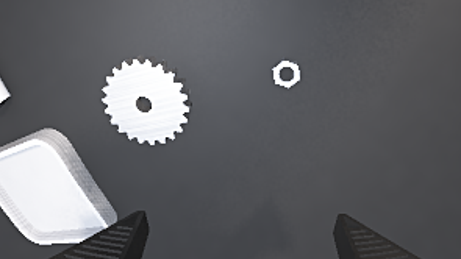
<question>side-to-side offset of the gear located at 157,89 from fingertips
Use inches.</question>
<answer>left by 1.8 in</answer>
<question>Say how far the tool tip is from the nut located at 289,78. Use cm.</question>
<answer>approx. 7.8 cm</answer>
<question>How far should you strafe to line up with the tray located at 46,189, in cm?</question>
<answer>left by 15.8 cm</answer>
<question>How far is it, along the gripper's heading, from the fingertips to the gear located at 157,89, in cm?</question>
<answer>approx. 5.8 cm</answer>
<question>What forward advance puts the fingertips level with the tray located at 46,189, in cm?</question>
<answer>approx. 7.1 cm</answer>
